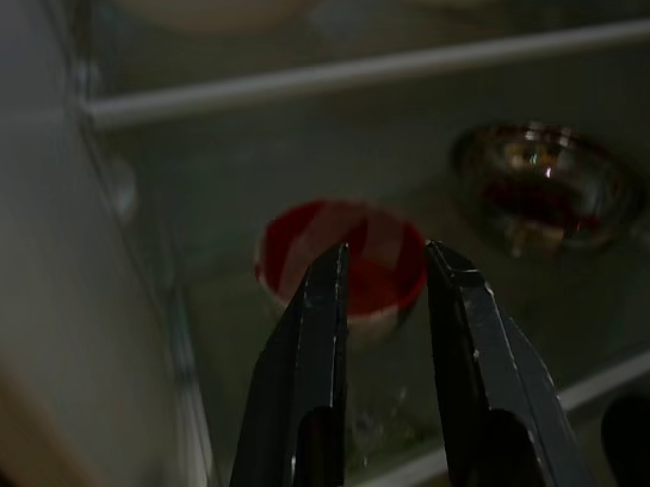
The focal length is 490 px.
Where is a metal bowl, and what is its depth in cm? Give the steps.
Position in the image: (540, 187)
Edge pixels: (458, 195), (638, 178)
Apparent span = √((638 − 458)² + (195 − 178)²) = 181 px
Physical span ≈ 16.5 cm
Depth = focal length × physical span ÷ apparent span = 490 × 16.5 ÷ 181 = 44.7 cm
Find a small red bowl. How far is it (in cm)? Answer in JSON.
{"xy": [388, 260], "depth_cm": 38.7}
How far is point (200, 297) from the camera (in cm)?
41.1
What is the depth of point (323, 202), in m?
0.399
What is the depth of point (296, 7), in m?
0.263
